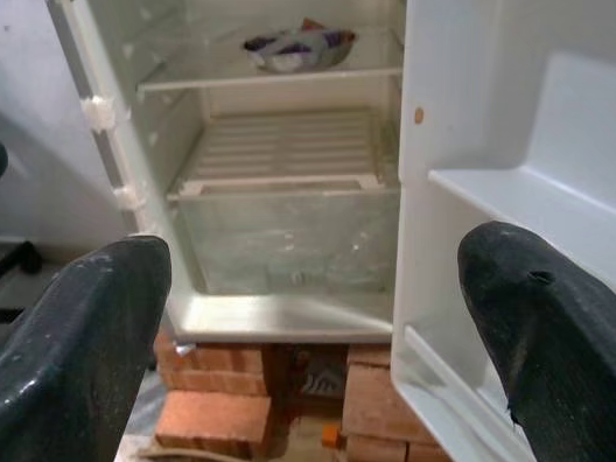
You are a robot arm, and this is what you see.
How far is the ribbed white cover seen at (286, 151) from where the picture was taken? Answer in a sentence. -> The ribbed white cover seen at (286, 151) sits about 79.6 cm away.
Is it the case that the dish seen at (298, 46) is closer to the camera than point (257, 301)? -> Yes
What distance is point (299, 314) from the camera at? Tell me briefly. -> 83.0 cm or so.
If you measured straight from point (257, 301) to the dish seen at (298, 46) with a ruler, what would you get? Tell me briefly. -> Roughly 44.8 cm in a straight line.
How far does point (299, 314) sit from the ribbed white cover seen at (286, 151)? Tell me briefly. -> Straight line: 28.4 cm.
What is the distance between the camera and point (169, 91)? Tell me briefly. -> Around 74.8 cm.
